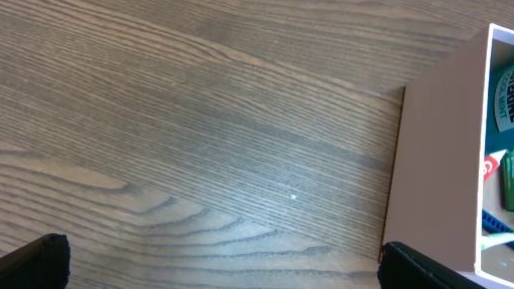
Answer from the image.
Measured from the fingertips, the green-and-white toothbrush is three hundred eleven millimetres away.
